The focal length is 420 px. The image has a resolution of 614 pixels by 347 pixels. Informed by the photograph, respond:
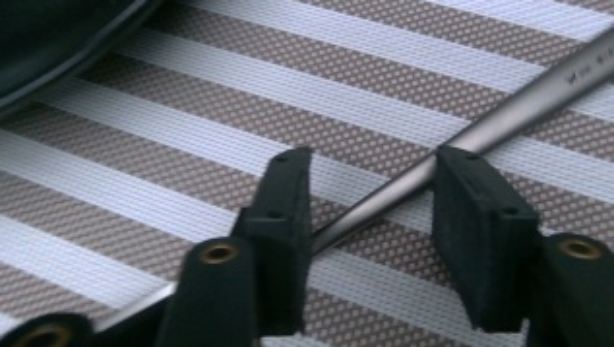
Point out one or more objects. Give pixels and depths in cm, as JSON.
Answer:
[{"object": "black plate", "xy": [35, 6], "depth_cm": 13.3}]

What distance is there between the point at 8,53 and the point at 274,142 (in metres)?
0.081

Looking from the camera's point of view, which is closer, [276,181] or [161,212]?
[276,181]

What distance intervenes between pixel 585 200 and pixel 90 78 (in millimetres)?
148

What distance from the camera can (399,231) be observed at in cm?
11.0

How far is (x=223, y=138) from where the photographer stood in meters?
0.123

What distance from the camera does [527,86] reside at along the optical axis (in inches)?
4.26

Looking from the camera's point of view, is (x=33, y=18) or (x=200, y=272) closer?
(x=200, y=272)

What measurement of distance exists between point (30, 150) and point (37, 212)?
20 millimetres

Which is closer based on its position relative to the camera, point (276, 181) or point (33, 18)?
point (276, 181)

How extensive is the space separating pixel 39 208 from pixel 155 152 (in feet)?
0.119

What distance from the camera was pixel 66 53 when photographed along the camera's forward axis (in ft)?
0.349

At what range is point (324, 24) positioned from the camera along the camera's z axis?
12.7cm

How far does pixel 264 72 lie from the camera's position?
0.414 feet

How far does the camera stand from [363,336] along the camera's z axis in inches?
4.15

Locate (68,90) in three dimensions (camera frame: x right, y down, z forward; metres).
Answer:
(-0.073, -0.026, 0.134)

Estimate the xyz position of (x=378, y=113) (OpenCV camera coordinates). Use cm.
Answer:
(2.1, -1.7, 11.8)

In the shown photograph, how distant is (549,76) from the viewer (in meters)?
0.107
